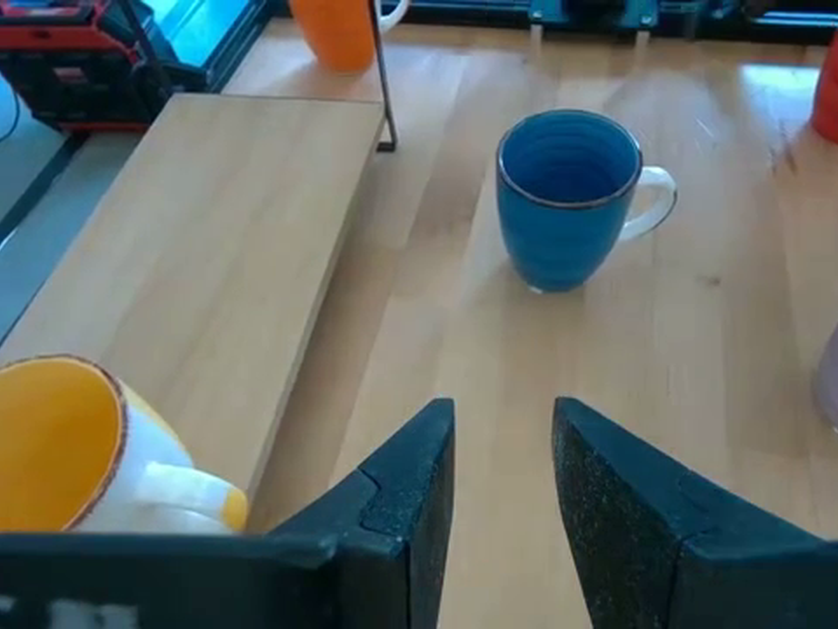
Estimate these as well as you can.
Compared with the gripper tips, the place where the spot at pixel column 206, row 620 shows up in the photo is lower.
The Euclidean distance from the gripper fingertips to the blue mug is 0.300 meters.
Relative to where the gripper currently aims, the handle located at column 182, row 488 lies 0.117 meters left and 0.084 meters down.
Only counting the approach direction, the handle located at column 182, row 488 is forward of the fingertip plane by 0.091 meters.
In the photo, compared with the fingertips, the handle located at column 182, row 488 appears lower.
